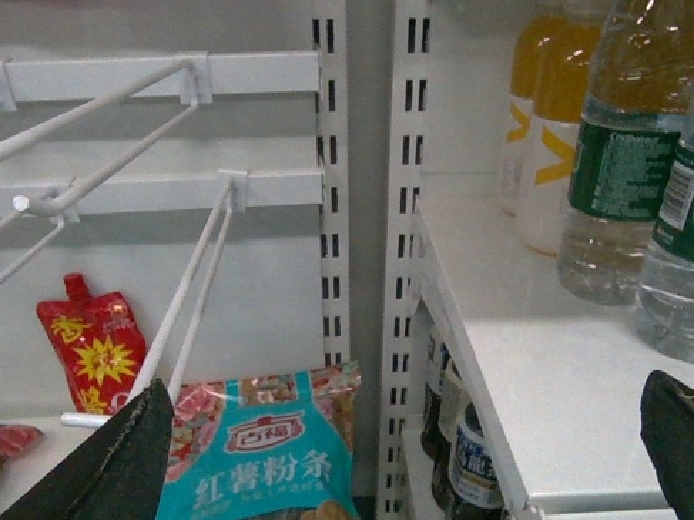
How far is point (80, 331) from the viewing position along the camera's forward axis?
55.5 centimetres

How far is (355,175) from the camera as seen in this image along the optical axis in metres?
0.544

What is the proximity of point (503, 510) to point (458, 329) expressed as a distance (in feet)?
0.522

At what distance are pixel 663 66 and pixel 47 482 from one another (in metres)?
0.334

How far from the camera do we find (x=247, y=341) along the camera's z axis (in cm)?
60.3

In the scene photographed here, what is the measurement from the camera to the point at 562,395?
0.294m

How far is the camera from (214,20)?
17.69 inches

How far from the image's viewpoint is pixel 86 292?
0.544m

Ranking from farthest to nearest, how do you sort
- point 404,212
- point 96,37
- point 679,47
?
point 404,212 → point 96,37 → point 679,47

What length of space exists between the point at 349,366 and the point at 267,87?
30.7cm

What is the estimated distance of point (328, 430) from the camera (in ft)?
1.748

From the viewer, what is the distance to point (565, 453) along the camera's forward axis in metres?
0.258

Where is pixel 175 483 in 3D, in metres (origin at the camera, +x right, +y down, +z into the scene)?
(-0.157, 0.206, 0.518)

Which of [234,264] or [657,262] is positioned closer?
[657,262]

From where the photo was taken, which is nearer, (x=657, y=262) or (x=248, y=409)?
(x=657, y=262)

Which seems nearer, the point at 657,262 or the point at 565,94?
the point at 657,262

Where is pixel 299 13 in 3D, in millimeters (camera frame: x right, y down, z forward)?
(-37, -195, 459)

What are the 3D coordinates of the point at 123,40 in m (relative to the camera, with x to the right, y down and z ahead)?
(-0.171, -0.169, 0.446)

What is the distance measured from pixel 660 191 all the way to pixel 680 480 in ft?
0.896

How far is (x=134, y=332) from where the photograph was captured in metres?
0.571

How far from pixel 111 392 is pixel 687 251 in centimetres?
52.2

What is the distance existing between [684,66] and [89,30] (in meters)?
0.404

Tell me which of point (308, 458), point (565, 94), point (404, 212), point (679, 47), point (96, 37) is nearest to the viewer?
point (679, 47)
